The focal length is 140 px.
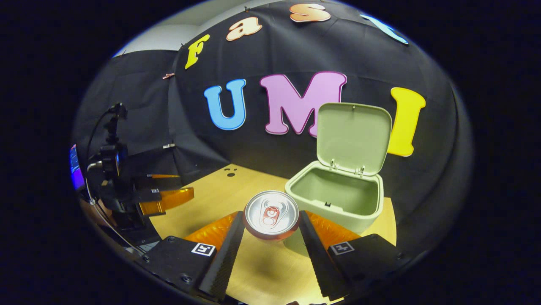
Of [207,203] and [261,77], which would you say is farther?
[207,203]

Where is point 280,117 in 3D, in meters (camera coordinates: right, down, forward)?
(0.041, -0.190, 0.555)

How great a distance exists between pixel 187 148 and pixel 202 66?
667 mm

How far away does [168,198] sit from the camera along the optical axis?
0.170 meters

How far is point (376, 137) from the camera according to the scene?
24.6 cm

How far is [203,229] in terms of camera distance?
94 millimetres

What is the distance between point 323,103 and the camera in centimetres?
30.0

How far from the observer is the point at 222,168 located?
36.76 inches

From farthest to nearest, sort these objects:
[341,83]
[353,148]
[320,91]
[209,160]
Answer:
[209,160]
[320,91]
[341,83]
[353,148]

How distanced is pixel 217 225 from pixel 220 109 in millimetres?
701

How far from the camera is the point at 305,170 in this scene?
33.9 centimetres

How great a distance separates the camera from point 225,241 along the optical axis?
8.2 cm

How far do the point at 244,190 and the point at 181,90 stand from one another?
949 millimetres

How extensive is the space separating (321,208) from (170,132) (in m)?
1.043

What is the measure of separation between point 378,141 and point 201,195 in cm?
79.8

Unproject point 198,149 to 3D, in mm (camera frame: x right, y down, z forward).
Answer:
(-542, -61, 907)

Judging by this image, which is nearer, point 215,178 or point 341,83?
point 341,83

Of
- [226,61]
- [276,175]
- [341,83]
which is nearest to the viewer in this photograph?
[341,83]

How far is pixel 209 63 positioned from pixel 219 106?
0.315m

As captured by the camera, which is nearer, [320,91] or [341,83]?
[341,83]

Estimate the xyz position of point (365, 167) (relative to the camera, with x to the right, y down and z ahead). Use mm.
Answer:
(247, 30, 290)

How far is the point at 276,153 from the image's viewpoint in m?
0.684

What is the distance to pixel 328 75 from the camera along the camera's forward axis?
1.188 ft
